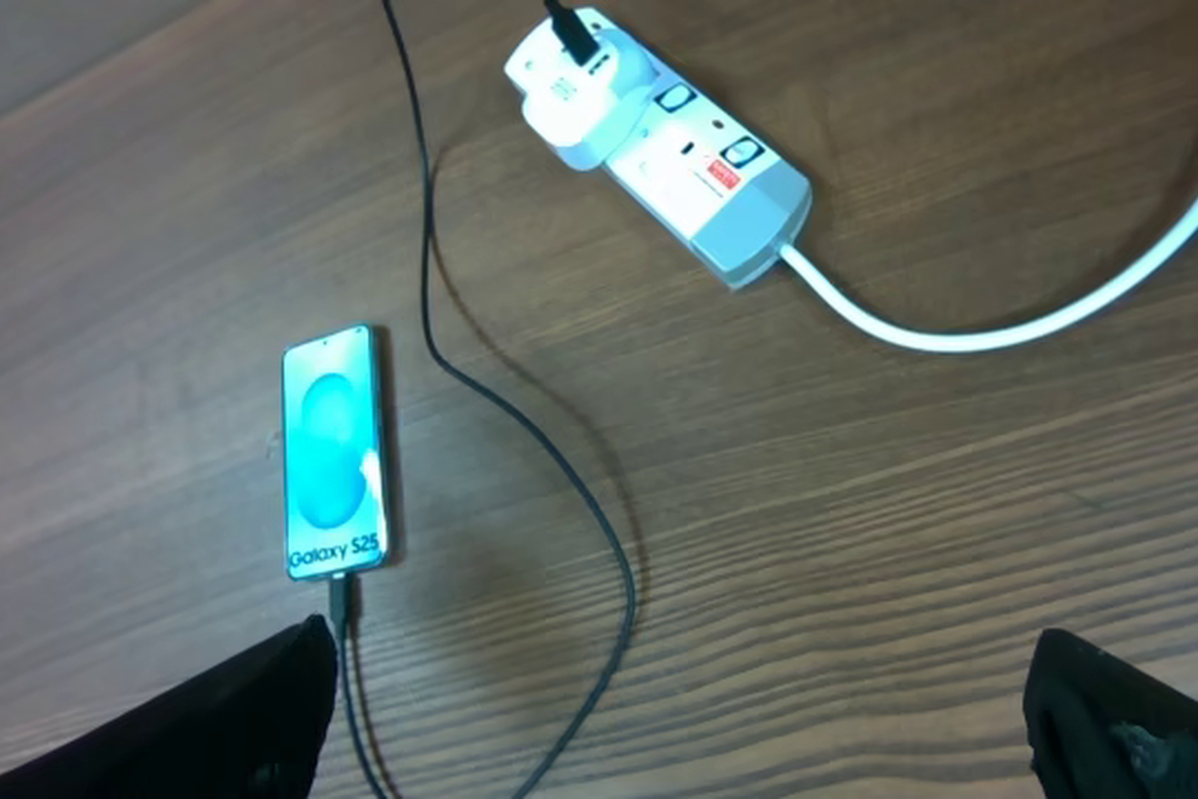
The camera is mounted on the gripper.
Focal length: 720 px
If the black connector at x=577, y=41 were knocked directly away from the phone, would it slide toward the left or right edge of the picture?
right

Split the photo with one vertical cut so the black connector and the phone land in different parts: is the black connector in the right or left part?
right

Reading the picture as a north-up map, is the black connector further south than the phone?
no

